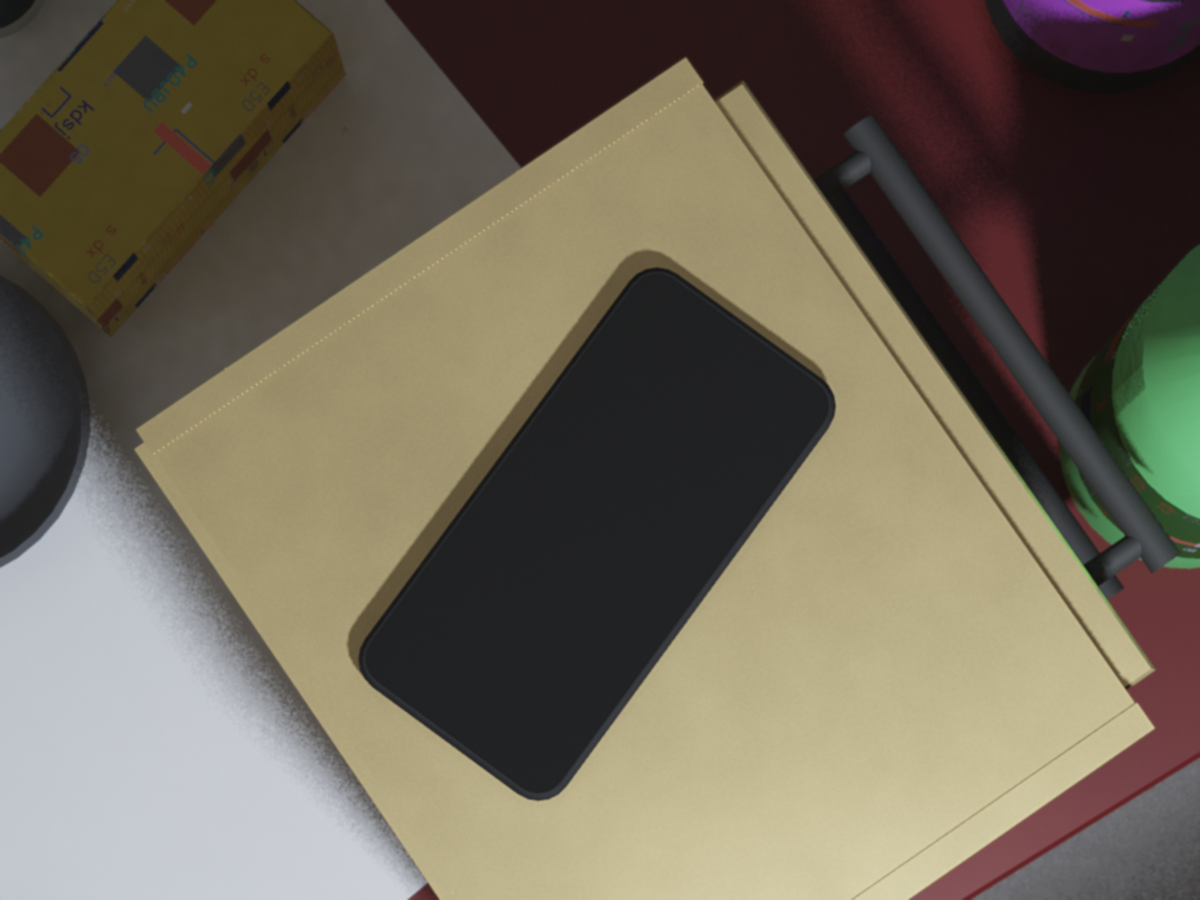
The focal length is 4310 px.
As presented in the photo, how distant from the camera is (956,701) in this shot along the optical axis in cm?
122.4

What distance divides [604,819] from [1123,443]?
0.801 feet

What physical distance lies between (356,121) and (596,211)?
31.1 centimetres

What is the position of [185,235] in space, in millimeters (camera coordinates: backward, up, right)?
(-1502, 75, -144)

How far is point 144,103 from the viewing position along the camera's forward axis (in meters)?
1.46

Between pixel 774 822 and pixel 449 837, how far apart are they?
9.2cm

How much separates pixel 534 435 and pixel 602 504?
0.03 meters

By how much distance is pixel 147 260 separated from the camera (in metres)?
1.48

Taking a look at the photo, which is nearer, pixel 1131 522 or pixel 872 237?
pixel 1131 522

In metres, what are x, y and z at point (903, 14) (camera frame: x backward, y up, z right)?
(-1.539, 0.155, 0.108)

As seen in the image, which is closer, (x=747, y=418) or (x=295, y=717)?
(x=747, y=418)

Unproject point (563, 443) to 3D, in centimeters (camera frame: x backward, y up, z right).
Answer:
(-122.3, 0.2, -1.0)

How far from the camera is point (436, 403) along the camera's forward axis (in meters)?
1.23

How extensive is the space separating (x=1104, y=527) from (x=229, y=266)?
0.32 meters

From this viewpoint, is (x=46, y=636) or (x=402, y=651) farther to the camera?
(x=46, y=636)

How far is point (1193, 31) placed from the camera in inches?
56.98

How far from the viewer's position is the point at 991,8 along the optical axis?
1529 mm

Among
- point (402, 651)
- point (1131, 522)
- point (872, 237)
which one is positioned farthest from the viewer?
point (872, 237)

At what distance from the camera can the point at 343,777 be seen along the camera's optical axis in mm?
1508

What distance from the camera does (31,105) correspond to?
4.784ft

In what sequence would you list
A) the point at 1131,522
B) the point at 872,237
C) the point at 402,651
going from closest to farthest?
the point at 402,651 → the point at 1131,522 → the point at 872,237

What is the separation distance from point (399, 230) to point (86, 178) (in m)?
0.13

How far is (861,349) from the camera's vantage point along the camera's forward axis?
4.050 feet
